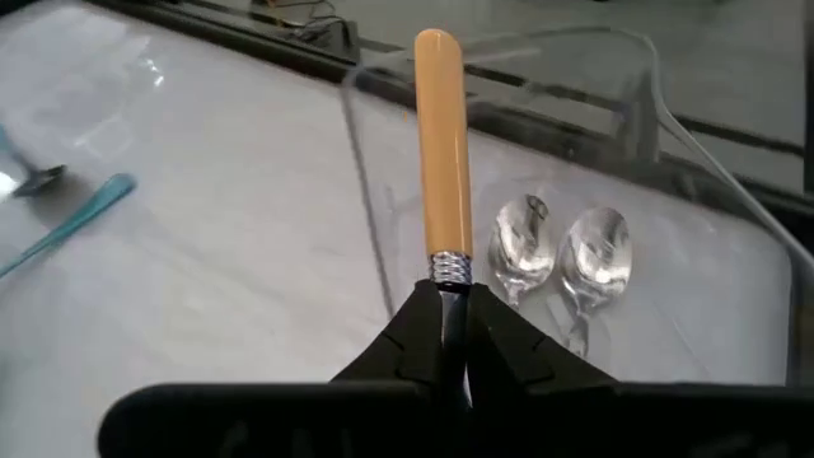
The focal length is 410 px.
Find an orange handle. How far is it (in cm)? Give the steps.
Location: (439, 64)
Edge pixels: (420, 144), (466, 142)
Size in the image = √((466 − 420)² + (144 − 142)²) = 46 px
Actual size ≈ 1.4 cm
Distance from the camera = focal length × actual size / size in the image = 410 × 1.4 / 46 = 12.5 cm
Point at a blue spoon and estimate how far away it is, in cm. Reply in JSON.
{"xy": [120, 185], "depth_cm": 32.3}
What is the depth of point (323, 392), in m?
0.03
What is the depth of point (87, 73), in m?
0.43
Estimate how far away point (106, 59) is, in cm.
44.4
